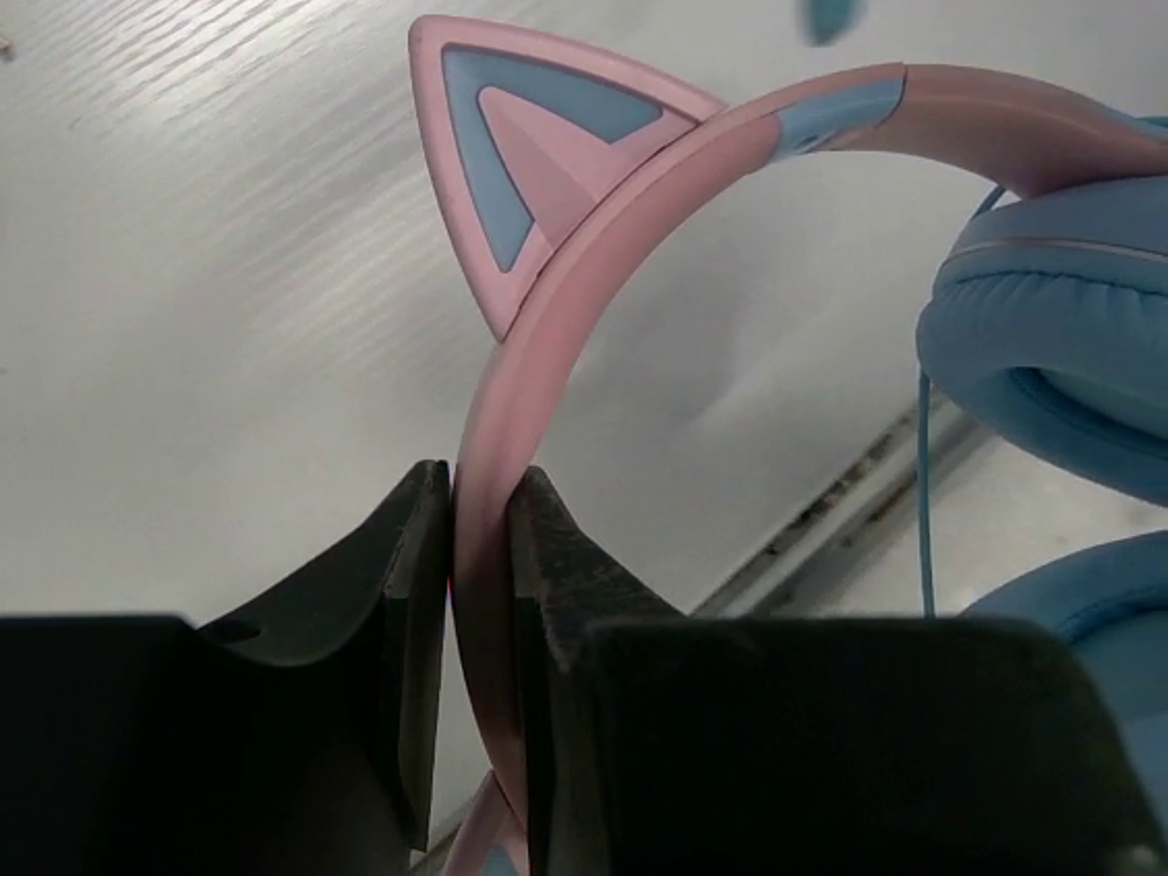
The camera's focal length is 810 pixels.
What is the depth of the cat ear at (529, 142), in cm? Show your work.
Actual span ≈ 4.0 cm
Opposite edges: (412, 29), (595, 206)
Apparent span = √((595 - 412)² + (206 - 29)²) = 255 px
Distance from the camera = focal length · actual span / apparent span = 810 · 4.0 / 255 = 12.7 cm
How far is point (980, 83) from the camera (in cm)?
13.1
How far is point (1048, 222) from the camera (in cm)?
14.2
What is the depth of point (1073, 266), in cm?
13.6
